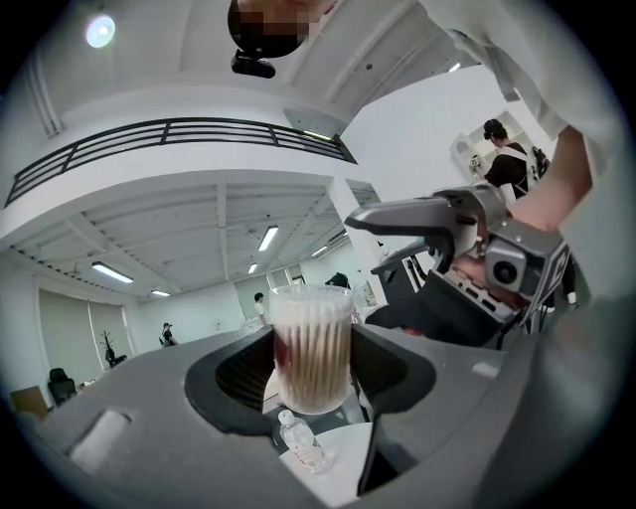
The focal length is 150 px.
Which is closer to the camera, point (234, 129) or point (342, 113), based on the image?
point (234, 129)

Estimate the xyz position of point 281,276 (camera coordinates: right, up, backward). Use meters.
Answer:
(-1.276, -0.995, -5.771)

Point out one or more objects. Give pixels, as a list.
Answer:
- small bottle (301,443)
- cotton swab container (310,348)

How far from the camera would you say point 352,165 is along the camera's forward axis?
254.4cm

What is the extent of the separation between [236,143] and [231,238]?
82.83 inches

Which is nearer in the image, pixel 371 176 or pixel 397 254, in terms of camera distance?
pixel 397 254

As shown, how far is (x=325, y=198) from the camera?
2974 mm

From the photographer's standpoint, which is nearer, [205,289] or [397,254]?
[397,254]

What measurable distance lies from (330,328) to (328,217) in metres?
4.195

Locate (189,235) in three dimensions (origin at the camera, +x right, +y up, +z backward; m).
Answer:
(-2.224, 0.294, -2.218)

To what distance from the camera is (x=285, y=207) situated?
2.847m

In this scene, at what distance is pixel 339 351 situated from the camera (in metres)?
0.080

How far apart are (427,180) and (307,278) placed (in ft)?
15.189

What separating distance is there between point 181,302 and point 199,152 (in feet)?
17.841

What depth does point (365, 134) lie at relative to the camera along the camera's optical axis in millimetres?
2415

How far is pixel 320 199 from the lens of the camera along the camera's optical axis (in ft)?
10.081

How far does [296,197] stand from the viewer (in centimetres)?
267.8

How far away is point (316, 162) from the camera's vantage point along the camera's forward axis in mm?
1985
